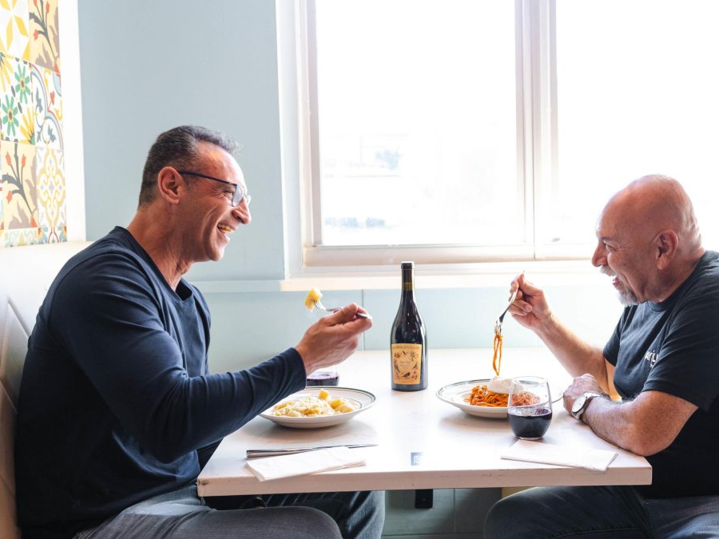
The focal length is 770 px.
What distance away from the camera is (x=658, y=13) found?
9.35ft

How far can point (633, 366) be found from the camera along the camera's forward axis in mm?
1920

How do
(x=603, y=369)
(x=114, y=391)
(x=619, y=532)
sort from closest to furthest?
(x=114, y=391)
(x=619, y=532)
(x=603, y=369)

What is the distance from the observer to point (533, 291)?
2252 millimetres

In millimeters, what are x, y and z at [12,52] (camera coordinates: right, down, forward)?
(-977, -612, 2225)

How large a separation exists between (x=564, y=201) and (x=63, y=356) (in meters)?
1.97

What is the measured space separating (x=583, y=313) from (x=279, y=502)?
1383mm

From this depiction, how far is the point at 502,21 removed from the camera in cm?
289

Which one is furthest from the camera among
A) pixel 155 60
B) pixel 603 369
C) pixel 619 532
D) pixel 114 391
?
pixel 155 60

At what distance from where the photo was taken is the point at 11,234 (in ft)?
7.13

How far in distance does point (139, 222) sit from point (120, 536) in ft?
2.29

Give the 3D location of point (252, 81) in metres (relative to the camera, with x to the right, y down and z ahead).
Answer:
(-0.38, -0.67, 2.77)

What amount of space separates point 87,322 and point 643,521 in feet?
4.25

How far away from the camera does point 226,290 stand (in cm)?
277

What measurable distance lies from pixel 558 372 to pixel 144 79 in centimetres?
174

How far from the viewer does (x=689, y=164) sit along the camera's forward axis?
9.45 feet

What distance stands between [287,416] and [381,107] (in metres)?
1.52

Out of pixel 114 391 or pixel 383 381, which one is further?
pixel 383 381

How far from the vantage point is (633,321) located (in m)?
2.03

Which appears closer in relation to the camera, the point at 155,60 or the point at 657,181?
the point at 657,181

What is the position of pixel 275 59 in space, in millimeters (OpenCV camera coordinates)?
(-298, -745, 2761)

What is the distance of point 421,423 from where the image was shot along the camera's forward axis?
1.76 m

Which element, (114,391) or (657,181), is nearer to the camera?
(114,391)
